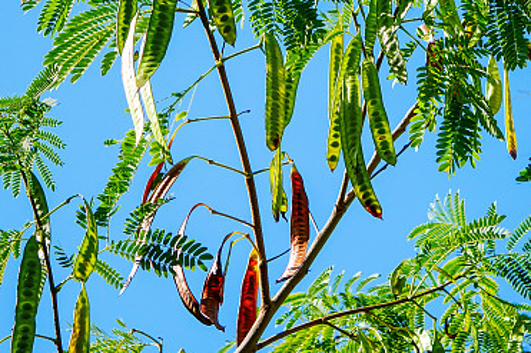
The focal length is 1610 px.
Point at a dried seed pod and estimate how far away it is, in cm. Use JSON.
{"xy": [150, 216], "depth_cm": 163.1}
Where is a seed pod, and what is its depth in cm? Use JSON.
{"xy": [355, 132], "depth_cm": 146.8}
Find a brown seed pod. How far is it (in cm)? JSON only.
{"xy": [298, 226], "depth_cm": 163.9}
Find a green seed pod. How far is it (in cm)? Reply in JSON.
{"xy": [161, 13], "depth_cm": 144.5}
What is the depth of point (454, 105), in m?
1.642
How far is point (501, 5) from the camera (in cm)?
164.9
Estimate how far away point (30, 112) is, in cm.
165.6
